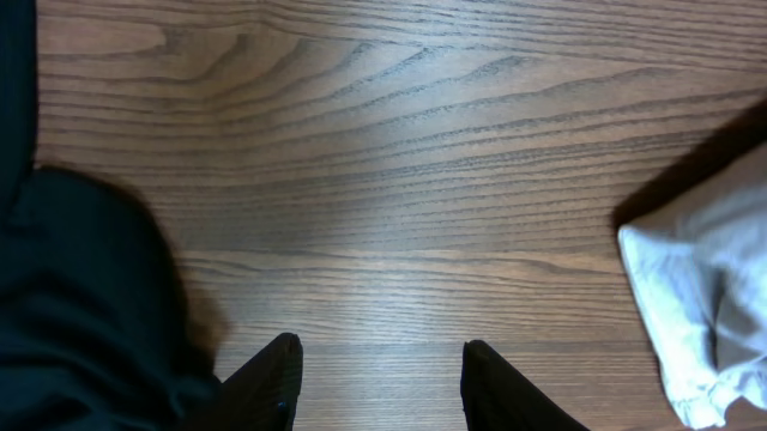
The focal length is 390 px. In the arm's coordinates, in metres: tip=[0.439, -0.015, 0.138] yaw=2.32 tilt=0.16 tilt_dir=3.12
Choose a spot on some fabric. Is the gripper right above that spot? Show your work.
Fabric: pixel (693, 246)
Going straight down, the gripper lands at: (357, 191)
Error right in the picture ≈ 0.214 m
Error up in the picture ≈ -0.037 m
Picture right, in the arm's axes = (cos(yaw), sin(yaw)) = (cos(2.32), sin(2.32)) = (-0.681, 0.732)
Picture up, in the arm's axes = (-sin(yaw), cos(yaw)) = (-0.732, -0.681)
Move = error right * picture right + error up * picture up = 0.214 * (-0.681, 0.732) + (-0.037) * (-0.732, -0.681) = (-0.119, 0.182) m
Goal = tip + move = (0.439, -0.015) + (-0.119, 0.182) = (0.320, 0.167) m
Length of the move = sqrt((-0.119)^2 + 0.182^2) = 0.217 m
Lined up (within 0.02 m)? 0.217 >= 0.02, so no
